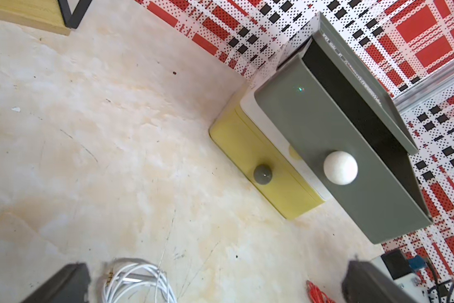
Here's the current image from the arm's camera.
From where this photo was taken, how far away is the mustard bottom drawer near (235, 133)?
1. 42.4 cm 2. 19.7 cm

1.

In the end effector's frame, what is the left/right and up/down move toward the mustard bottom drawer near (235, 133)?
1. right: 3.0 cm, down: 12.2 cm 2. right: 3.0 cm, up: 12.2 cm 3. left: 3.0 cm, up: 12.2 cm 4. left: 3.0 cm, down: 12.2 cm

1.

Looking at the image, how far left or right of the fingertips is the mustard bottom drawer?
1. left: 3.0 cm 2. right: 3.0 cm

2.

